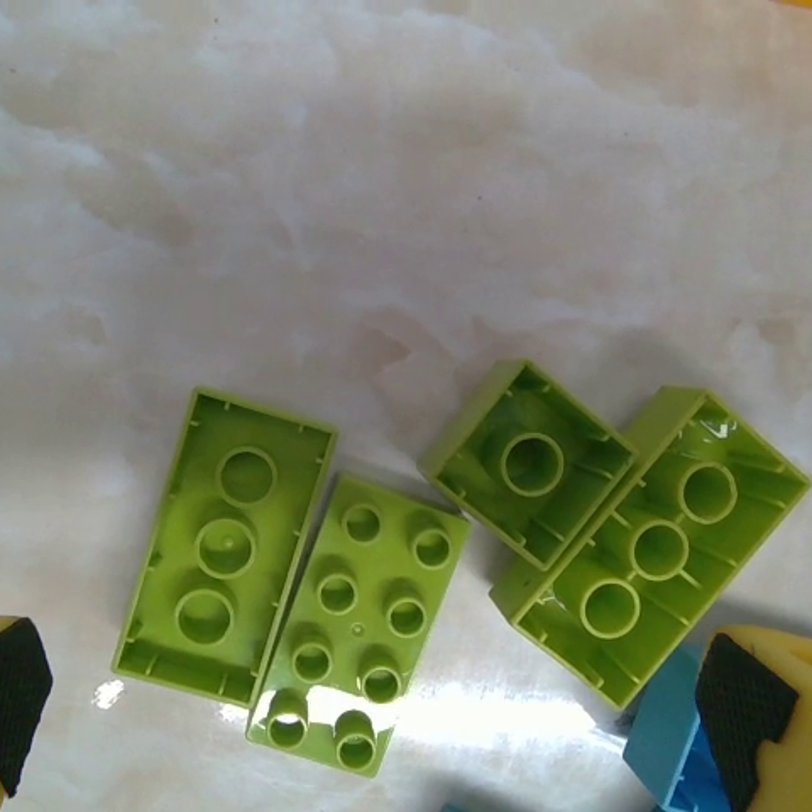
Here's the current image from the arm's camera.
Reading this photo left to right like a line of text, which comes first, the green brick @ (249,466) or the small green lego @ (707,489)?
the green brick
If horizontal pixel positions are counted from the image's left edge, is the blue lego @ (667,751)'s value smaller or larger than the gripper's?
larger
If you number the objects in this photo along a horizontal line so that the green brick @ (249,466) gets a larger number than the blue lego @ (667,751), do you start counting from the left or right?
right
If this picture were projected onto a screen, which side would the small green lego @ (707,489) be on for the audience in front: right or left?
right
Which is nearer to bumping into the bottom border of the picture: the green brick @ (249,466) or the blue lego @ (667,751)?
the blue lego
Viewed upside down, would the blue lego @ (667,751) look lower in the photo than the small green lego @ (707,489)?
no
